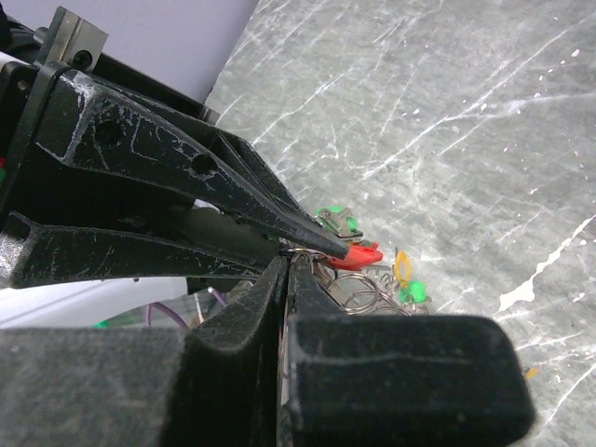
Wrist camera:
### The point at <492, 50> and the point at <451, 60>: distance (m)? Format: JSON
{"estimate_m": 0.039}

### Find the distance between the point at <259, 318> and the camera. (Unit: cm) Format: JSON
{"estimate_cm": 8.2}

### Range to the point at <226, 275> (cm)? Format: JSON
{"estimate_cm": 14.8}

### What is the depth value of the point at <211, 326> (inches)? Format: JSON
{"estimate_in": 3.0}

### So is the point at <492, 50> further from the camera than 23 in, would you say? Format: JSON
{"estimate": false}

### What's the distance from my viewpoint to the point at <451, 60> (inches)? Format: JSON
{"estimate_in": 15.1}

